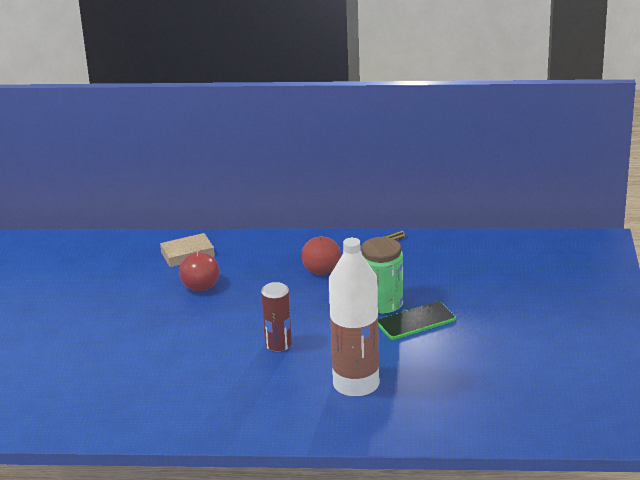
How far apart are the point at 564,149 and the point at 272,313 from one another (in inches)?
34.70

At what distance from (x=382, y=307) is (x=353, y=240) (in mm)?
367

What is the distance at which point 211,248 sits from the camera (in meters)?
3.112

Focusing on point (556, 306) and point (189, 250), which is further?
point (189, 250)

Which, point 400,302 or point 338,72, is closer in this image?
point 400,302

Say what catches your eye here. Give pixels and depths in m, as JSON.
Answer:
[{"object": "jar", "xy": [386, 271], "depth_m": 2.850}, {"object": "box", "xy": [185, 248], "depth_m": 3.112}]

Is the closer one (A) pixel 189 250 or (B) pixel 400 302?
(B) pixel 400 302

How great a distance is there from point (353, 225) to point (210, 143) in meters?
0.392

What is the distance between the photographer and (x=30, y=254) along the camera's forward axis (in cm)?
316.4

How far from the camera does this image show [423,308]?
2.906 meters

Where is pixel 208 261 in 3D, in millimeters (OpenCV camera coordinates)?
(-232, 45, 2975)

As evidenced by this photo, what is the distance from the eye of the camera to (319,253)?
299.7 cm

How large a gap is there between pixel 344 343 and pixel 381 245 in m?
0.319

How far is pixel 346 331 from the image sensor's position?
260.5cm

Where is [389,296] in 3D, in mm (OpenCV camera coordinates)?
(140, 114, 2882)

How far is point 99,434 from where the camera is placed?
102.74 inches

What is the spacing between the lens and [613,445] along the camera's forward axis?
252.7cm

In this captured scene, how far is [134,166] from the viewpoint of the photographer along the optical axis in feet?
10.960
